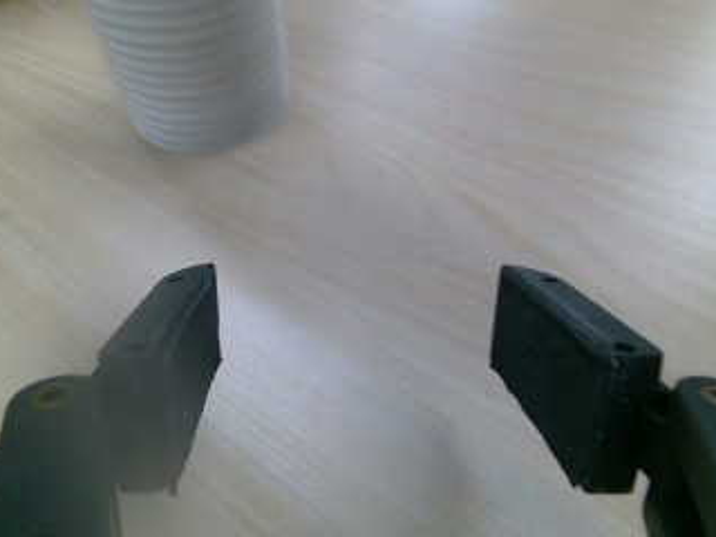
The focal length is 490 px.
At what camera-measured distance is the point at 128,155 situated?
195 millimetres

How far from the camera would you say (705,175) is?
19.4cm

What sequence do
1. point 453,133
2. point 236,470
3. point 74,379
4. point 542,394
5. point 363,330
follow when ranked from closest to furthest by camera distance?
point 74,379
point 542,394
point 236,470
point 363,330
point 453,133

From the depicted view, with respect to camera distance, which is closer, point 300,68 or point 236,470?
point 236,470

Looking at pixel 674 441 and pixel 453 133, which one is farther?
pixel 453 133

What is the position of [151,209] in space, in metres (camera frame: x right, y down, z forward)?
(-0.079, -0.022, 0.178)

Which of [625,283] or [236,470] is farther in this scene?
[625,283]

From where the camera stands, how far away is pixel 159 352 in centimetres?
6.7

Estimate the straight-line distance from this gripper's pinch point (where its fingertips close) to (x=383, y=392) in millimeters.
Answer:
41

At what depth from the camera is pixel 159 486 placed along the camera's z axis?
7.0 centimetres

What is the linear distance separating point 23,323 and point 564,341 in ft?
0.517

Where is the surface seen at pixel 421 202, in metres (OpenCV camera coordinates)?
(0.023, -0.024, 0.183)

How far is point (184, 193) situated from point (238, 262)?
0.136ft

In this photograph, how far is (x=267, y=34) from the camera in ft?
0.582

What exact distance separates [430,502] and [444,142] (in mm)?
137

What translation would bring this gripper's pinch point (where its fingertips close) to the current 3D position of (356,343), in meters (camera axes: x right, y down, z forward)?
(0.001, 0.016, 0.036)

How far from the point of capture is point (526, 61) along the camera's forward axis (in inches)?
9.37

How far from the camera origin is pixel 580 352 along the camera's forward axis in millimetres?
77

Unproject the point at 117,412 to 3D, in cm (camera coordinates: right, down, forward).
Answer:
(-3.4, 2.0, 6.5)

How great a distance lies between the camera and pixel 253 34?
0.561 ft

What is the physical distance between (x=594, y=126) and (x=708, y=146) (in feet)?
0.139

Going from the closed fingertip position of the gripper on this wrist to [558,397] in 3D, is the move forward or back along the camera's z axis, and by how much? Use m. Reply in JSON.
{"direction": "back", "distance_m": 0.029}

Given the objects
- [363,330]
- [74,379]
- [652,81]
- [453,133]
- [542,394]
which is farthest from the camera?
[652,81]

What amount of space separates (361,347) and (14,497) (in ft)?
0.356

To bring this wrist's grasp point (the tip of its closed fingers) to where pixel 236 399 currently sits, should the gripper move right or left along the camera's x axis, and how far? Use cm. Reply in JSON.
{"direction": "left", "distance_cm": 3.4}

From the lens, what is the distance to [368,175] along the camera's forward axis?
19.1cm
